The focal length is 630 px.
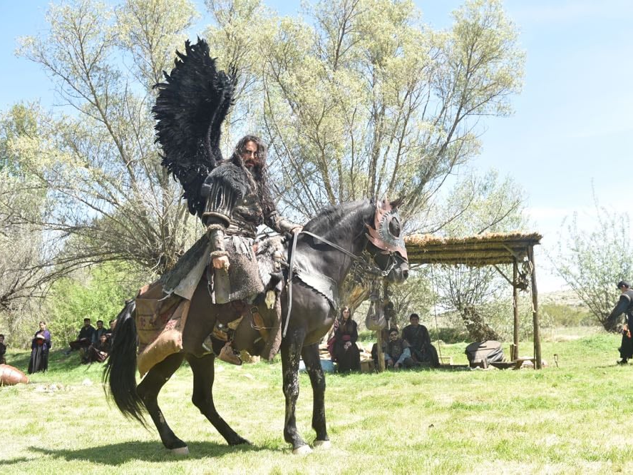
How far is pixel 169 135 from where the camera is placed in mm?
6220

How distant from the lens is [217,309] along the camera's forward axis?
5.62m

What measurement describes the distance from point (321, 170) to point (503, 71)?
6849mm

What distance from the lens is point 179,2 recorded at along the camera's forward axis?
18.8 m

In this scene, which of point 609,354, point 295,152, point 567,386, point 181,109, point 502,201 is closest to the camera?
point 181,109

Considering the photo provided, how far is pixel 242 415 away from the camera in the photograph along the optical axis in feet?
27.6

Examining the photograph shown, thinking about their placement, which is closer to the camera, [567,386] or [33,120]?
[567,386]

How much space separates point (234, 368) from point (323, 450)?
10669mm

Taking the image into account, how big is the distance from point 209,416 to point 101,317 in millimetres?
20444

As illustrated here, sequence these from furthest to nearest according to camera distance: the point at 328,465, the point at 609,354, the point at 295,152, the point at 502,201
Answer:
1. the point at 502,201
2. the point at 295,152
3. the point at 609,354
4. the point at 328,465

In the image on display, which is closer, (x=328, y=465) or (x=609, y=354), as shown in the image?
(x=328, y=465)

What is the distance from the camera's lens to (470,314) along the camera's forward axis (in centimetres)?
2291

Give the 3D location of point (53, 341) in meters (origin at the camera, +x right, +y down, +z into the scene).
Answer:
(-10.99, 4.37, 26.54)

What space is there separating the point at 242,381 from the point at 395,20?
13.4 metres

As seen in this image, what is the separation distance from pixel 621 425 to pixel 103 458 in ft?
16.5

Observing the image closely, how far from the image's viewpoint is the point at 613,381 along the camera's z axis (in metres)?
9.90

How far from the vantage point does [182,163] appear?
621cm

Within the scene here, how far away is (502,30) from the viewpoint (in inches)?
781

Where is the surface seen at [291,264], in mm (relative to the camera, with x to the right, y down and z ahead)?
(-227, 240, 5643)

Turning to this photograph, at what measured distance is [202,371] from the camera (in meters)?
6.18

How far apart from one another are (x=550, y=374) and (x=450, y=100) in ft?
36.6

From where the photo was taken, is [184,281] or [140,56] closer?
[184,281]

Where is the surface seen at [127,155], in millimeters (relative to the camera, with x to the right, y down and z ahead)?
(-5589, -2442, 18750)
